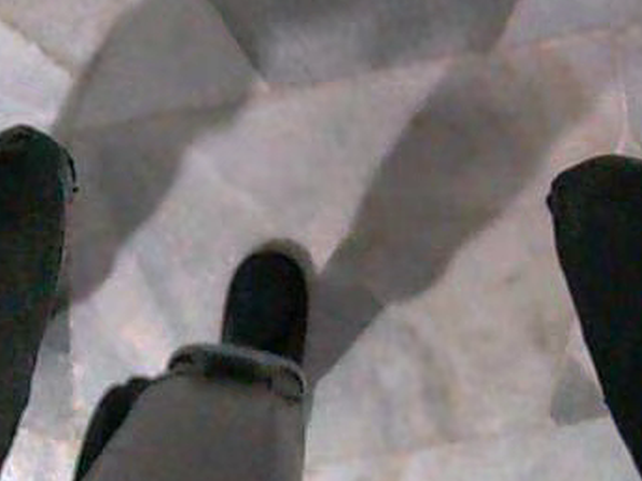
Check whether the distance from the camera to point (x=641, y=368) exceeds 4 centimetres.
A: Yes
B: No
A

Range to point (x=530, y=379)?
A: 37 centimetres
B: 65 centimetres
B

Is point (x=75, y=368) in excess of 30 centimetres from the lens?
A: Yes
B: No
A

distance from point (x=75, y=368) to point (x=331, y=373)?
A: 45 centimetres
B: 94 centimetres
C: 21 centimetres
C

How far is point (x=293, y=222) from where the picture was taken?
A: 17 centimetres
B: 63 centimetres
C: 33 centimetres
B

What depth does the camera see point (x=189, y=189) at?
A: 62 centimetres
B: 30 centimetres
A

